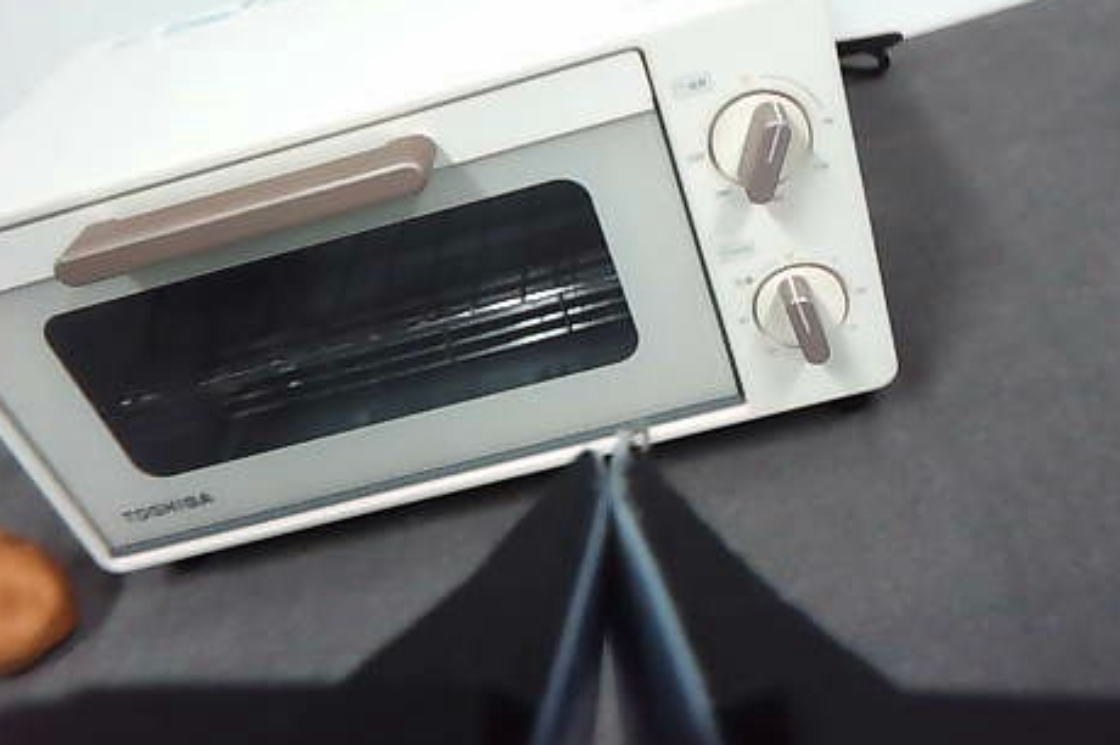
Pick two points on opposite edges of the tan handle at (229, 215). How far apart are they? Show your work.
Physical size ≈ 13.4 cm
Edges: (57, 264), (432, 159)
Size in pixels = √((432 − 57)² + (264 − 159)²) = 389 px
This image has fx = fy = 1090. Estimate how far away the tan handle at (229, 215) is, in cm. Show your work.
Distance = focal length × physical size / size in pixels = 1090 × 13.4 / 389 = 37.5 cm
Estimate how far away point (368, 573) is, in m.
0.483
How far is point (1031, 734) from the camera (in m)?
0.056
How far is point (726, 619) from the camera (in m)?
0.089
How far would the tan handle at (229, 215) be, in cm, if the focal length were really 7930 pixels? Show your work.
Distance = focal length × physical size / size in pixels = 7930 × 13.4 / 389 = 273.2 cm
